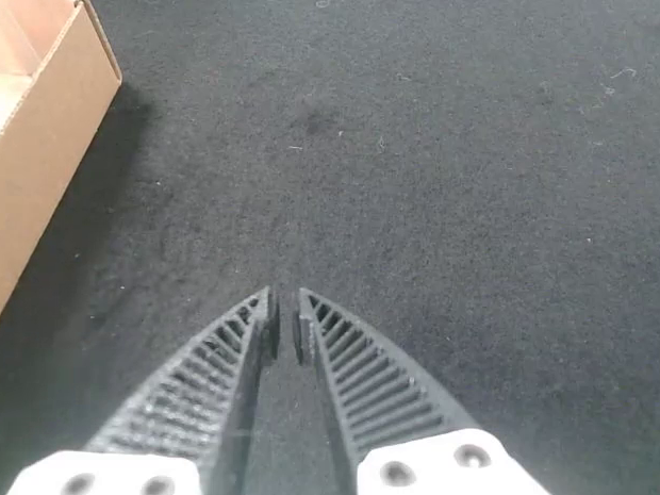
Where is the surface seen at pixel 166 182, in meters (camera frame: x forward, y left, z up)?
(0.232, 0.079, 0.031)

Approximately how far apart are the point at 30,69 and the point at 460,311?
0.26 metres

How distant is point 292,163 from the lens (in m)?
0.24

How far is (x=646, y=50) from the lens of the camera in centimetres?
27.7

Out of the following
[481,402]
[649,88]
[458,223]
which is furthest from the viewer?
[649,88]

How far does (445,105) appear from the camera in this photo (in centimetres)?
25.6

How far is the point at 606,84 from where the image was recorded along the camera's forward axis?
263mm

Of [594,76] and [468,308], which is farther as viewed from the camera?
[594,76]

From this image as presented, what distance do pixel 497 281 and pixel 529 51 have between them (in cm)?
14.9

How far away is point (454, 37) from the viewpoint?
28.1 cm

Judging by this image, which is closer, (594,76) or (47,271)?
(47,271)

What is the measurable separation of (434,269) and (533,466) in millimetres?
81

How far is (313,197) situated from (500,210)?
0.09 meters

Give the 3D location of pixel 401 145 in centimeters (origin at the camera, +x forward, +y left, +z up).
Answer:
(24.3, -3.6, 5.2)

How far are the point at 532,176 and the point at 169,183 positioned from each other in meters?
0.17

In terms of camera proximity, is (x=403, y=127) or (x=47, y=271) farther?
(x=403, y=127)

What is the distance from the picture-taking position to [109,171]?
0.24 meters

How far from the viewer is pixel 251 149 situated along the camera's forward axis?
9.53 inches

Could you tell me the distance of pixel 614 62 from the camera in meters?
0.27

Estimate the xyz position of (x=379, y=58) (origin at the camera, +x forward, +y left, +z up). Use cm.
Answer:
(27.4, -2.8, 10.8)

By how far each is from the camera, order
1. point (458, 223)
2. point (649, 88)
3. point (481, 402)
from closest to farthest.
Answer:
1. point (481, 402)
2. point (458, 223)
3. point (649, 88)

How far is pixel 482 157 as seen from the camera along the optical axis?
0.785ft

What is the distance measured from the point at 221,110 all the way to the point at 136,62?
6.5 centimetres
